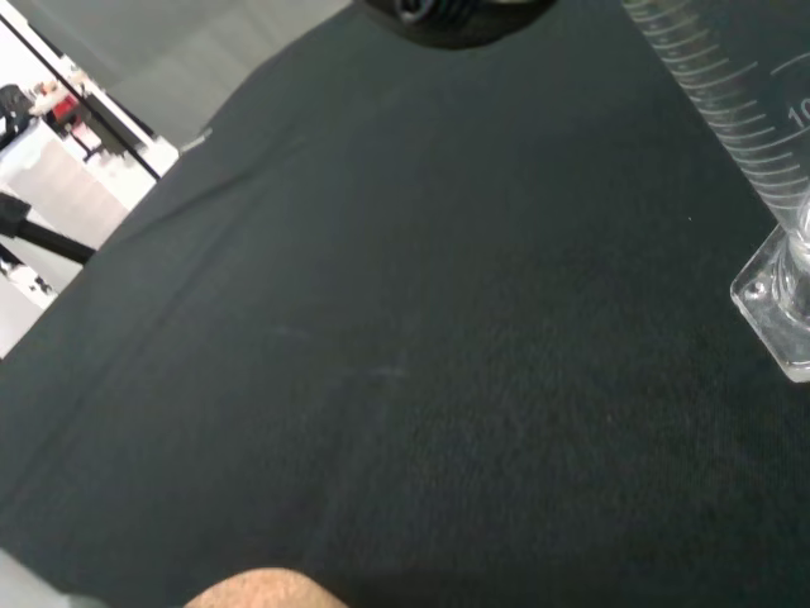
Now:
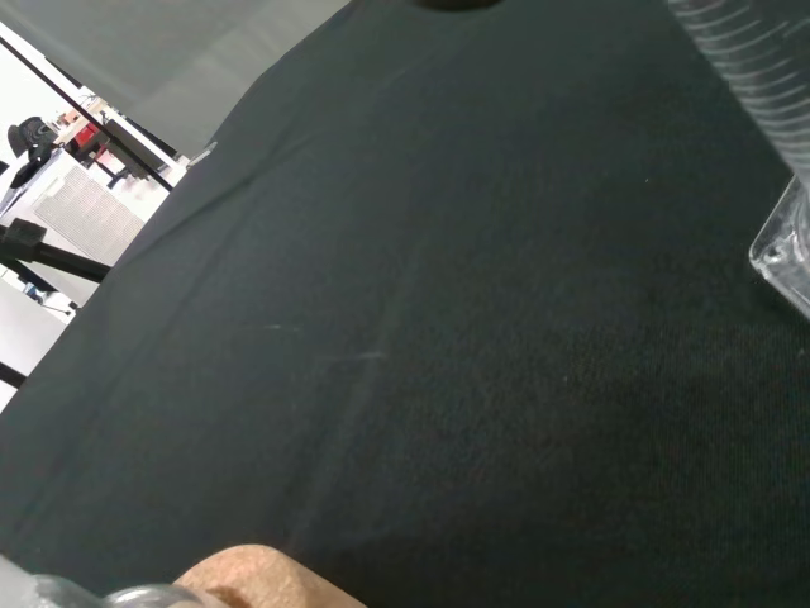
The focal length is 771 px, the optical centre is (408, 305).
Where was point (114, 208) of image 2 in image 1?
[90, 184]
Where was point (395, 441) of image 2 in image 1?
[419, 465]
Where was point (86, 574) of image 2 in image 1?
[73, 575]
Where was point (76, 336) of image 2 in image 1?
[57, 319]
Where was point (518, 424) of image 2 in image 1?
[556, 461]
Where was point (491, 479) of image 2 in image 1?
[528, 516]
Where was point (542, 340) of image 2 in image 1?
[580, 373]
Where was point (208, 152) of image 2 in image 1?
[202, 139]
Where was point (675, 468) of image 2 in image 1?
[733, 523]
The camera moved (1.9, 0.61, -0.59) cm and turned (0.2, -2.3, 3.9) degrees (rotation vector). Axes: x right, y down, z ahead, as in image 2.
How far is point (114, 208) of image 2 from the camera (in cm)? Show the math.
In image 1: (90, 184)
Lens distortion: small
Without the rotation = (90, 184) rotated by (-0.2, 2.3, -3.9) degrees = (119, 209)
Parallax in x = 119 - 114 = 5 px, too small to triangulate
Depth by eye ≈ 252.5 cm
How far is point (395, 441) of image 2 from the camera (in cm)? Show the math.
In image 1: (419, 465)
Lens distortion: small
Without the rotation = (419, 465) rotated by (-0.2, 2.3, -3.9) degrees = (461, 466)
Parallax in x = 461 - 395 = 66 px
Pixels from centre = 461 - 408 = 53 px
Depth = (focal length · move right - pixels from centre · move ahead) / parallax = (771 · 1.9 - 53 · (-0.59)) / 66 = (1464.9 - (-31.27)) / 66 = 1496.17 / 66 = 22.7 cm
